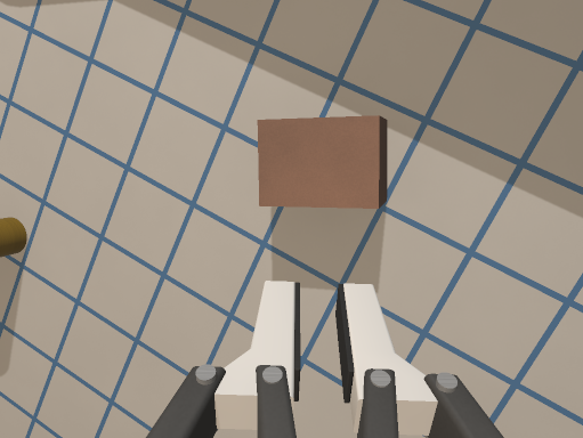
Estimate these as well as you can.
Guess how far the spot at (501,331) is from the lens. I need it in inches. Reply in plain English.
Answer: Maybe 9.3 inches.
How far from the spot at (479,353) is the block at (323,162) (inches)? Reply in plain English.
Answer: The distance is about 4.9 inches.
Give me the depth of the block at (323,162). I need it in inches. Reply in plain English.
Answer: Its depth is about 8.4 inches.
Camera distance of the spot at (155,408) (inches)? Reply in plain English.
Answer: Its depth is about 11.9 inches.
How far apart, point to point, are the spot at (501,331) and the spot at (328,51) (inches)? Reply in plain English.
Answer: Somewhere around 6.4 inches.
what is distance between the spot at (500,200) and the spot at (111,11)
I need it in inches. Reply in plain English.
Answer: Roughly 9.3 inches in a straight line.
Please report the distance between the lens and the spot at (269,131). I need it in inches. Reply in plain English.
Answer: The camera is 8.6 inches from the spot at (269,131).
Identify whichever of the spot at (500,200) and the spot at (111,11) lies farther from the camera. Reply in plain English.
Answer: The spot at (111,11).
